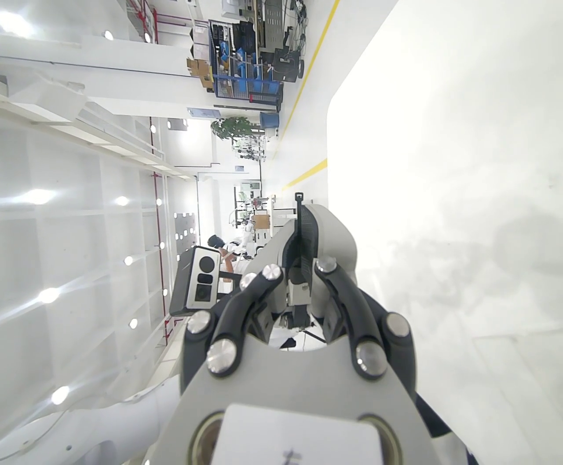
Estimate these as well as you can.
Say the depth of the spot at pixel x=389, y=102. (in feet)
1.1
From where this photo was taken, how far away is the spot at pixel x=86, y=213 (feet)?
14.1
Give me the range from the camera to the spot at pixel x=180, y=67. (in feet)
14.0
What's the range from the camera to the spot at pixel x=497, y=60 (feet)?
0.6
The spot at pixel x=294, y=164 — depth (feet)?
12.4
